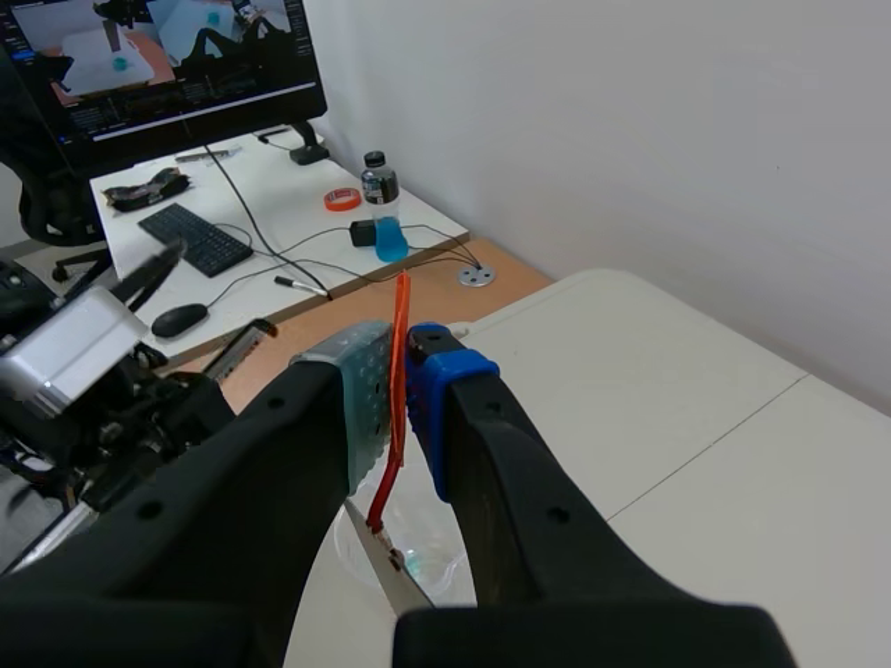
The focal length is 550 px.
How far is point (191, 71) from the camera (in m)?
1.23
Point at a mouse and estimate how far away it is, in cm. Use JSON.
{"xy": [178, 320], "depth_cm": 102.9}
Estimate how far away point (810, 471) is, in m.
0.44
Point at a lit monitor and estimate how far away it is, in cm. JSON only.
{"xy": [166, 56], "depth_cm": 119.4}
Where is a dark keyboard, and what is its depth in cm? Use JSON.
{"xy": [201, 240], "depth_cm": 128.2}
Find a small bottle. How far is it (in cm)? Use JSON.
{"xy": [375, 181], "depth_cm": 103.8}
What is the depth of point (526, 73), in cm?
86.1
